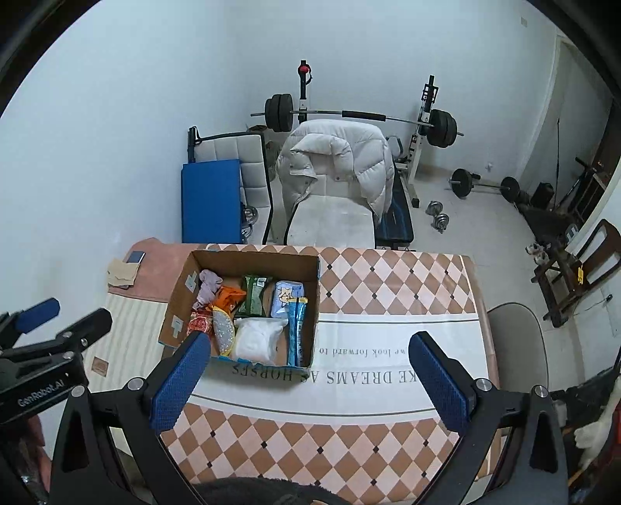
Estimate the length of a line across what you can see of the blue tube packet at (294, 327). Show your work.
Physical size ≈ 15.1 cm
Edge pixels: (291, 365), (297, 297)
Apparent size = √((297 − 291)² + (365 − 297)²) = 68 px
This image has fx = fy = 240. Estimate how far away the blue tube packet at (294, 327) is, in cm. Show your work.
Depth = focal length × physical size ÷ apparent size = 240 × 15.1 ÷ 68 = 53.3 cm
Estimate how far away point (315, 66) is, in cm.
143.0
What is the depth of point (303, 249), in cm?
68.0
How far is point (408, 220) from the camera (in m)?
1.578
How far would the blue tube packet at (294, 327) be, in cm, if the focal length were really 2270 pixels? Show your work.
Depth = focal length × physical size ÷ apparent size = 2270 × 15.1 ÷ 68 = 504.1 cm
